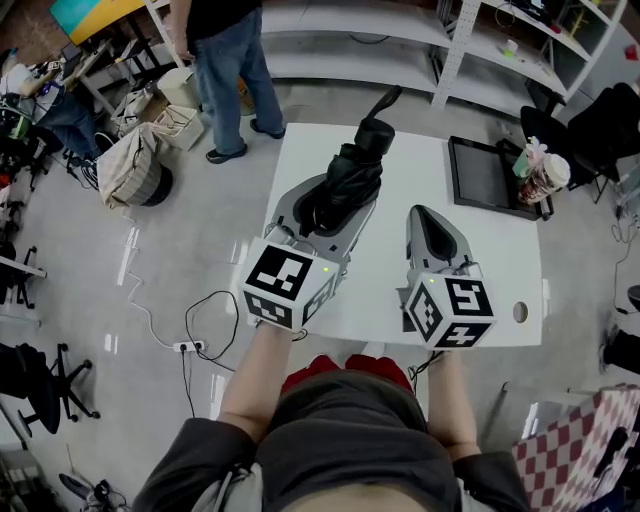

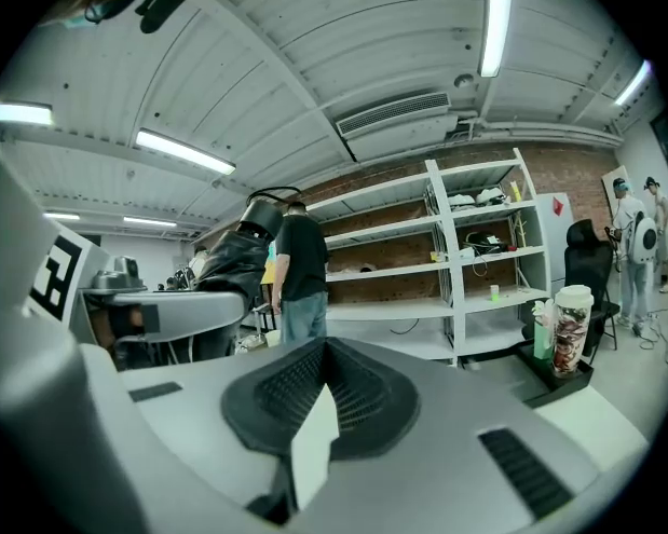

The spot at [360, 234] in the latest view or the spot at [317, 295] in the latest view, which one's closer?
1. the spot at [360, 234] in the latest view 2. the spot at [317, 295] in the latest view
2

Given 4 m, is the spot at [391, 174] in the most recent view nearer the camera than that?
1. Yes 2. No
1

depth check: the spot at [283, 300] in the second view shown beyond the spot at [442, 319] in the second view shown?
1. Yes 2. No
2

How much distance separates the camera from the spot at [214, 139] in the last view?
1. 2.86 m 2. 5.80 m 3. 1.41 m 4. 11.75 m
3

